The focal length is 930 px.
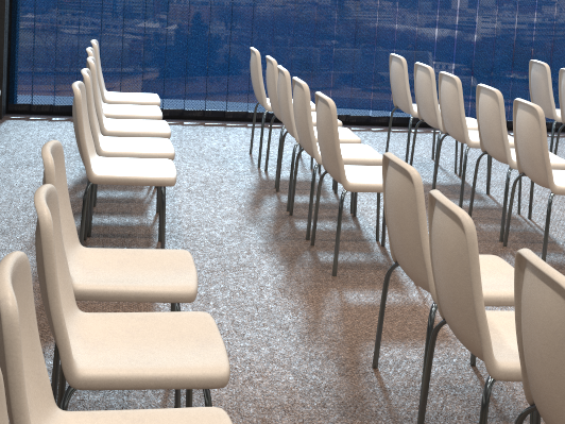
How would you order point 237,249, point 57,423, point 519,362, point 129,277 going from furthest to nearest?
point 237,249, point 129,277, point 519,362, point 57,423

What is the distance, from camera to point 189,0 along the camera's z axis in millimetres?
8605

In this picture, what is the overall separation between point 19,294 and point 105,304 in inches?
86.1

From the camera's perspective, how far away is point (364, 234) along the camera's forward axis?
18.5 feet

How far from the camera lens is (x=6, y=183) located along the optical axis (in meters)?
6.22

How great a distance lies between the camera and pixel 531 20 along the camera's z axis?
9274 millimetres

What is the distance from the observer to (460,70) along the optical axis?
30.4ft

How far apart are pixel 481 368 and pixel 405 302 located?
724 mm

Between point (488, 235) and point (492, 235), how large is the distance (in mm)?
27

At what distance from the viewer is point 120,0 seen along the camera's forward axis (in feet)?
27.9

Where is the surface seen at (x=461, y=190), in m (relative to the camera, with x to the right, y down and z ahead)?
(1.17, -0.15, 6.23)

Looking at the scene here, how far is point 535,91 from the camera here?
767 cm

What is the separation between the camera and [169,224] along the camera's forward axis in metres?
5.55

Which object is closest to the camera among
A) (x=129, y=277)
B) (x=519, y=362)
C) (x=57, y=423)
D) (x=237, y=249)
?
(x=57, y=423)

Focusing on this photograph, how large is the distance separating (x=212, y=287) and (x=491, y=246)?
185 centimetres

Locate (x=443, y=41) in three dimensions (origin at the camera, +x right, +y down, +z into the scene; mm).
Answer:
(1599, -1678, 9149)

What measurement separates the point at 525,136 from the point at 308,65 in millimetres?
4151

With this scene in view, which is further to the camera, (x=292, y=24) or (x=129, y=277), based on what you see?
(x=292, y=24)

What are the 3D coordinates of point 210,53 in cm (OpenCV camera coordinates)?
(-68, -150, 878)

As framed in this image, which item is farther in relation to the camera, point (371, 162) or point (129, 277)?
point (371, 162)

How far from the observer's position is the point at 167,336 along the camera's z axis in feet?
9.27

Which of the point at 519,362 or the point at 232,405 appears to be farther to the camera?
the point at 232,405

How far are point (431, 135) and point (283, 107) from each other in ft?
11.1
